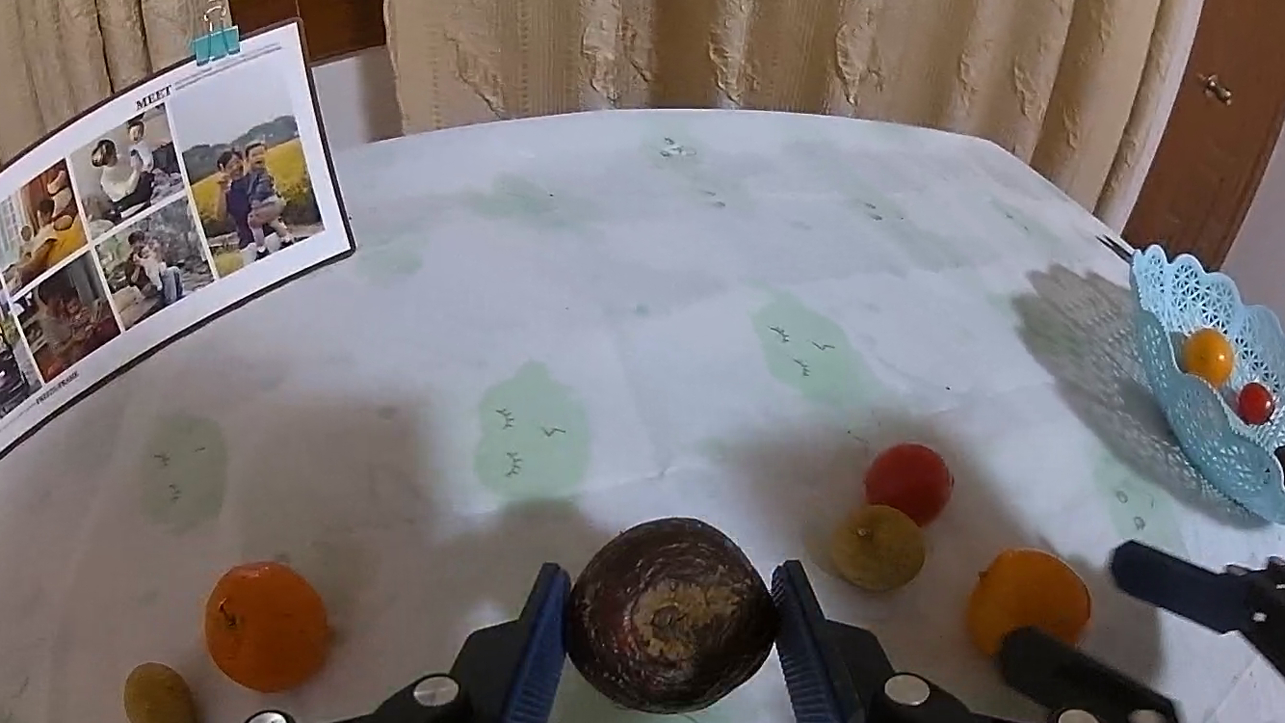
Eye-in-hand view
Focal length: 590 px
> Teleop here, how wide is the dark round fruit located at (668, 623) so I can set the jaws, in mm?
40 mm
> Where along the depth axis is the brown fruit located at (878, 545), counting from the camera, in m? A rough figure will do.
0.16 m
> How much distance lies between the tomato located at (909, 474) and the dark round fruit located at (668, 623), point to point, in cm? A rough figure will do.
11 cm
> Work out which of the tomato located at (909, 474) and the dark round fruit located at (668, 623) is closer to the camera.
The dark round fruit
